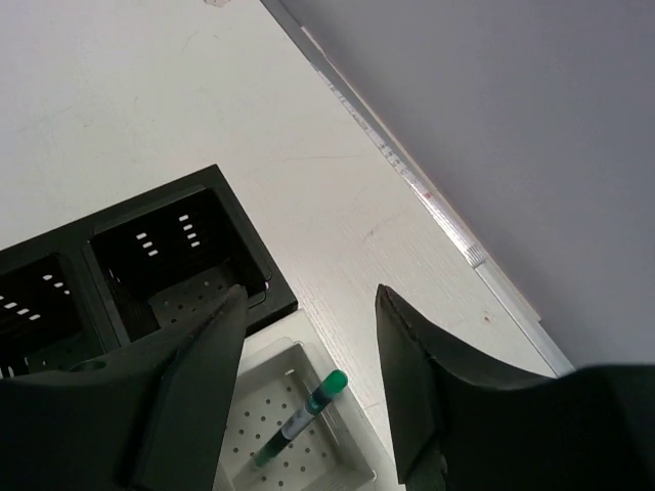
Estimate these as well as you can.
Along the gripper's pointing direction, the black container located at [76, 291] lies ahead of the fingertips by 3.6 cm.
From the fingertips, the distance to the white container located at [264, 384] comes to 9.8 cm.
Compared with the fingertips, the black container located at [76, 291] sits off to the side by 12.9 cm to the left.
